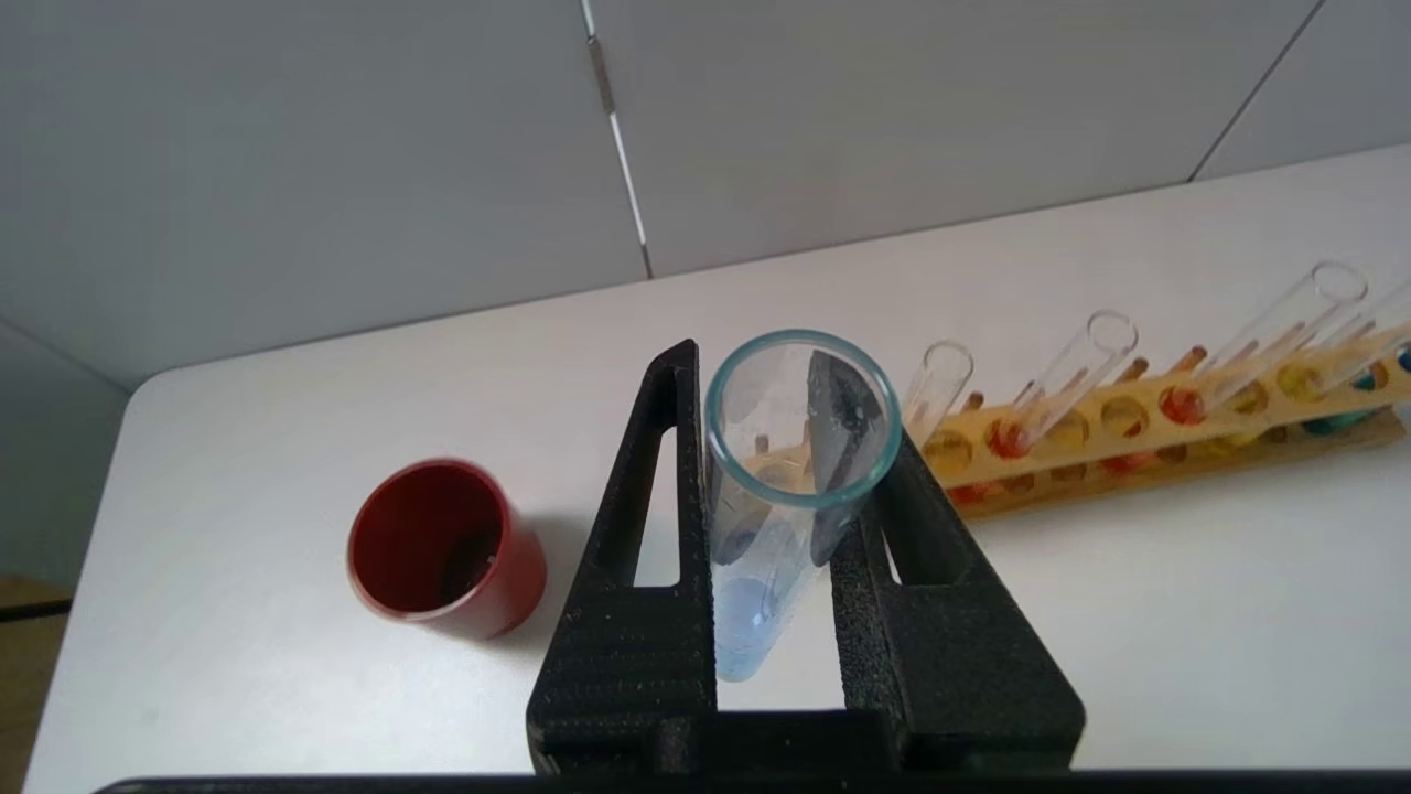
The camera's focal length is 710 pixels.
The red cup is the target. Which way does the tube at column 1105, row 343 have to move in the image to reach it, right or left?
left
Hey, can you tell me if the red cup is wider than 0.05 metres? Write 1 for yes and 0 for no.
1
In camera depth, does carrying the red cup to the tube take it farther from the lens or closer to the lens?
closer
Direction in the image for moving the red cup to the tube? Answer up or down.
up
